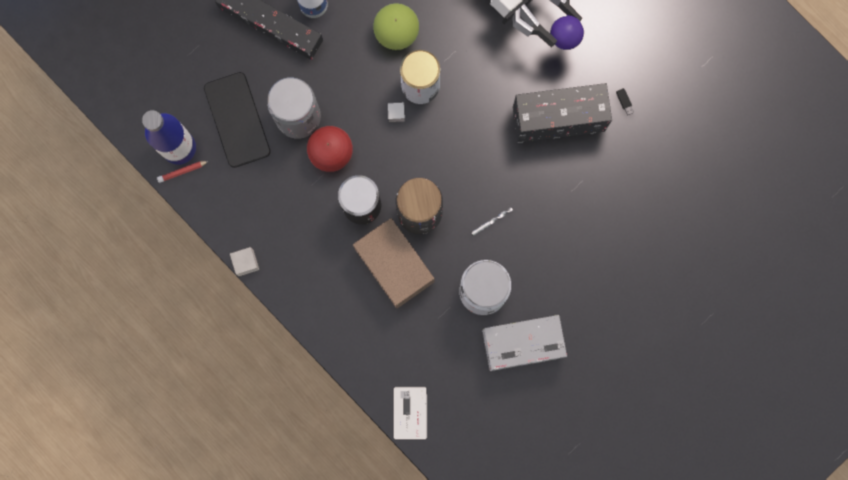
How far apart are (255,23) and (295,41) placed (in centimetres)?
7.5

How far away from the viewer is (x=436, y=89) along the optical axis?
7.736 ft

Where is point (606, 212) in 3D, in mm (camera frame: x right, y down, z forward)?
(311, -47, 2386)

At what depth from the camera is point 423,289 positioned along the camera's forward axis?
2362mm

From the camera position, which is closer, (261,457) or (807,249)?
(807,249)

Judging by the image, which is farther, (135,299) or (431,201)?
(135,299)

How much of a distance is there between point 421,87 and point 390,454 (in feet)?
3.239

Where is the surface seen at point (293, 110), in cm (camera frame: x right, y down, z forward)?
(-21.1, -21.0, 226.7)

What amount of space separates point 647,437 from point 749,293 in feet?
0.982

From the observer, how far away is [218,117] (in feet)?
7.877

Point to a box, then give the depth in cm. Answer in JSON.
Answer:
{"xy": [394, 263], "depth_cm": 230.5}

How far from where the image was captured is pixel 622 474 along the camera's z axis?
2.333 metres

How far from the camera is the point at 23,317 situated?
3017 mm

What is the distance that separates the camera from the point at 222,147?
2403 millimetres

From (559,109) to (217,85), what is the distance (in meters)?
0.589

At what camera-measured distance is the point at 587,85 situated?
231.4cm

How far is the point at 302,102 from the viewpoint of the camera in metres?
2.269

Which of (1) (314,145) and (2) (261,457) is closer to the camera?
(1) (314,145)
